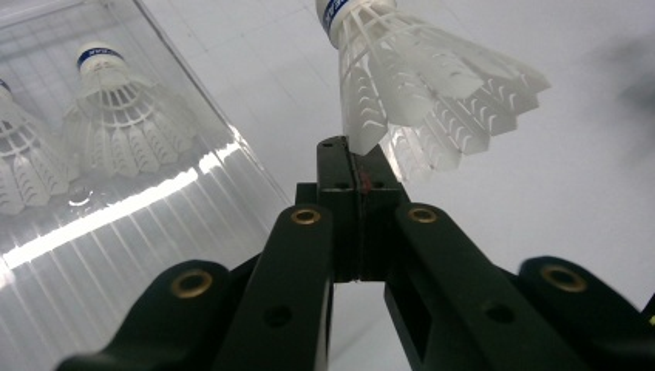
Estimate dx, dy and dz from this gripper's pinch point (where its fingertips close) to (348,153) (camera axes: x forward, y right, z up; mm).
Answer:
(10, 2, 7)

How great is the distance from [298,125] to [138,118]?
10.1 centimetres

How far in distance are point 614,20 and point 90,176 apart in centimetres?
49.8

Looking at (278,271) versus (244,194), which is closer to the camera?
(278,271)

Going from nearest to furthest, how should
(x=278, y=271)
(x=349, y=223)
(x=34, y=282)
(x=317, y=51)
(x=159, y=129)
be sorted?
(x=278, y=271), (x=349, y=223), (x=34, y=282), (x=159, y=129), (x=317, y=51)

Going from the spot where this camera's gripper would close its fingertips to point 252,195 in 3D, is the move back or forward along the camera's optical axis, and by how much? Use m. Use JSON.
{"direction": "forward", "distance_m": 0.106}

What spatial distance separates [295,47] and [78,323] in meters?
0.223

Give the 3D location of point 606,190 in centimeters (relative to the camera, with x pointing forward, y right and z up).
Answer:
(28.0, 23.5, -0.4)

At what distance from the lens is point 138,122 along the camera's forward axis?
204 mm

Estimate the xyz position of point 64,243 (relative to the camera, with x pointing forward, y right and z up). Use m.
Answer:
(0.183, -0.145, -0.032)

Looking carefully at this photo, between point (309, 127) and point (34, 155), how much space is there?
0.537 ft

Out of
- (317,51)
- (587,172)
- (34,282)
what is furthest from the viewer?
(587,172)

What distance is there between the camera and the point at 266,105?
0.236 meters

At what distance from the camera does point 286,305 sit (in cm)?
5.5

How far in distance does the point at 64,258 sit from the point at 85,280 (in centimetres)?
1.7

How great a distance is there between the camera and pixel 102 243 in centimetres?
18.7

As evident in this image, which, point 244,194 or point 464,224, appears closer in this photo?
point 244,194

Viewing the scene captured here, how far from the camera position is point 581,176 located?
27.9 centimetres

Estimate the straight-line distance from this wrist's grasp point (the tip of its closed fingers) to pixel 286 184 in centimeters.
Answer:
11.8

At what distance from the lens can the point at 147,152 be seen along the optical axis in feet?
0.666

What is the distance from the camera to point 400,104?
10.1 centimetres

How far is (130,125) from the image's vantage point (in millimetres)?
201

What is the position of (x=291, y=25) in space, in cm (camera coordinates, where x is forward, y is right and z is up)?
(26.3, -2.9, 12.6)

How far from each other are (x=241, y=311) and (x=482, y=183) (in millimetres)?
242

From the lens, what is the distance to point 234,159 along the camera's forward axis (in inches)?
8.61

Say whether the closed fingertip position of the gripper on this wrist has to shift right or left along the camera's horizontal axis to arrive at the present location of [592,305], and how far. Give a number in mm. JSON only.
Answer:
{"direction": "right", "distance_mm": 39}

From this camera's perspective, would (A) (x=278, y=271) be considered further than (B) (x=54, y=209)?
No
